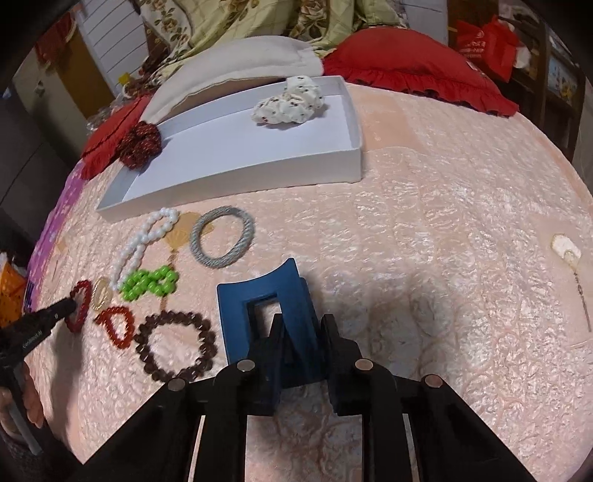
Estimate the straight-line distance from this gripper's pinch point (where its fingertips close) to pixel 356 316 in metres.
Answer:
0.033

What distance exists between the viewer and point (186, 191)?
0.193m

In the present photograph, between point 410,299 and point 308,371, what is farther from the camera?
point 410,299

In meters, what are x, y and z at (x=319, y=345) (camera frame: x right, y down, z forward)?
(0.010, 0.037, 0.099)

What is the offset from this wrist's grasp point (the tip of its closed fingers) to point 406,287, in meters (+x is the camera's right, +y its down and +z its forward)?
(0.066, -0.022, 0.001)

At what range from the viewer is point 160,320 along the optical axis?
0.154m

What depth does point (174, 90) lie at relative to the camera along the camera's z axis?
0.996ft

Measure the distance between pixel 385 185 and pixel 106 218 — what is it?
34.3cm

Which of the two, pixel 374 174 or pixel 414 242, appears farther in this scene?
pixel 374 174

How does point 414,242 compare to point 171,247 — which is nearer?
point 414,242

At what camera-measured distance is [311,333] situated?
102mm

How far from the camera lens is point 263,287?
11.8 centimetres

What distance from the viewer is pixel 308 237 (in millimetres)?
162

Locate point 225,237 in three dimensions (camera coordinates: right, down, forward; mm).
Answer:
(-59, -21, 179)

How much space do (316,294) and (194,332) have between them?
9.0 centimetres

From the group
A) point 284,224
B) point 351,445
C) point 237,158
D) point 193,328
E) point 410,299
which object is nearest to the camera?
point 351,445

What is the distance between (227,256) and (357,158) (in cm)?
12.4

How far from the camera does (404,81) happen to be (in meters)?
0.250

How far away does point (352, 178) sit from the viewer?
17.6cm

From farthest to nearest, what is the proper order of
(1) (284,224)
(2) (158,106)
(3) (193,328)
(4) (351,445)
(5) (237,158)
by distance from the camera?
(2) (158,106) > (5) (237,158) > (1) (284,224) > (3) (193,328) > (4) (351,445)

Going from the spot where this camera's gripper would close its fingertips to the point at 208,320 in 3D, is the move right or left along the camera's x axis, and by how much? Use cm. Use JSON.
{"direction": "left", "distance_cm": 6.3}

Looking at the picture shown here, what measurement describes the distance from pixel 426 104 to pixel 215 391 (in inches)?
15.19

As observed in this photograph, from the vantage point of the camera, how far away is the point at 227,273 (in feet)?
0.531

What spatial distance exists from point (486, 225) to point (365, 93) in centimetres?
26.3

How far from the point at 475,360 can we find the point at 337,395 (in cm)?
10.0

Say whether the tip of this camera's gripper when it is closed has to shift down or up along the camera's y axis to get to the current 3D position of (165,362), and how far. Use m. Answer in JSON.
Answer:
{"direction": "down", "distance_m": 0.037}

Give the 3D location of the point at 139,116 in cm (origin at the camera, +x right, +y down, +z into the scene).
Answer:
(-38.1, -35.4, 36.3)
